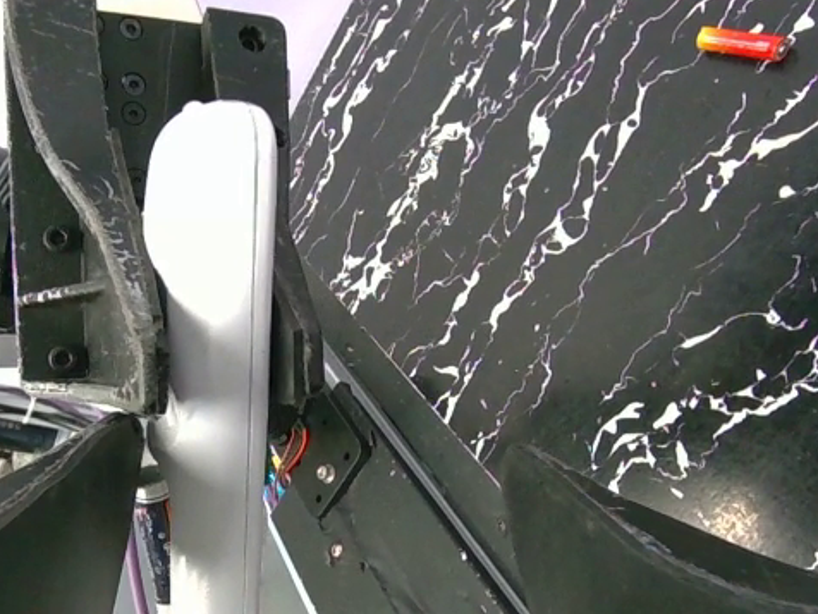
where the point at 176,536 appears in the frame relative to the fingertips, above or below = Below.
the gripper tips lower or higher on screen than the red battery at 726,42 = Lower.
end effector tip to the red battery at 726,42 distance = 31.9 cm.
